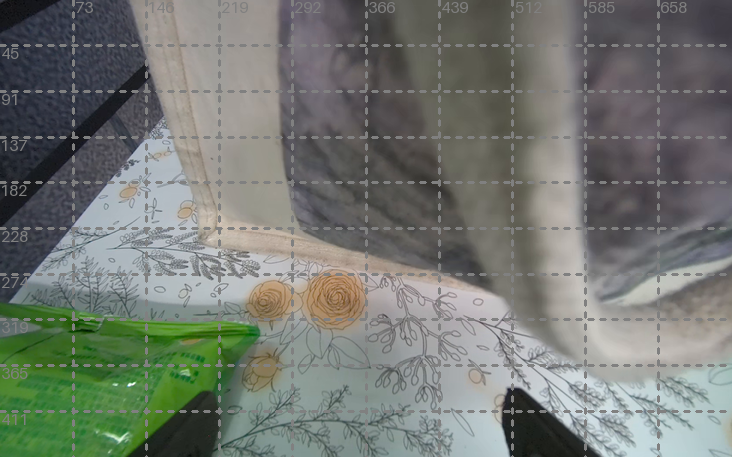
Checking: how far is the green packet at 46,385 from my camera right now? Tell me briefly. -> I'd say 10.3 cm.
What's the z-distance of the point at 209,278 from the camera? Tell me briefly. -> 19.0 cm, roughly.
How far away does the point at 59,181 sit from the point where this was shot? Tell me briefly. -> Estimated at 24.2 cm.
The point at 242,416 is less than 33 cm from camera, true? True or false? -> True.
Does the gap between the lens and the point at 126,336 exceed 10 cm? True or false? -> True.
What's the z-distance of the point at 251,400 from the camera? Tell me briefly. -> Roughly 15.0 cm.
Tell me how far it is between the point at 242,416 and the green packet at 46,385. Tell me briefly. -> That's roughly 7.8 cm.
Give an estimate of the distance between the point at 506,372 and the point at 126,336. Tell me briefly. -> roughly 19.6 cm
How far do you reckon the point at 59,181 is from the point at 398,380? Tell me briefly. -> The distance is about 31.2 cm.
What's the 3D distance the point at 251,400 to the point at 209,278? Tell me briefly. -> Estimated: 7.9 cm.
